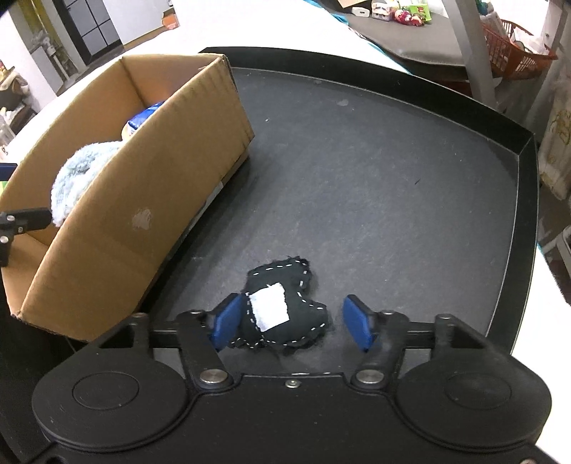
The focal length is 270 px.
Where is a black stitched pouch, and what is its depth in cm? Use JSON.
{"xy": [282, 318], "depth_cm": 12.8}
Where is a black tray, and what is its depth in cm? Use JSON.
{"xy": [375, 171], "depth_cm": 19.6}
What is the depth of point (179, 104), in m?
0.12
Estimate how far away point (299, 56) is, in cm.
24.4
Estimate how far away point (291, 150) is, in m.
0.22
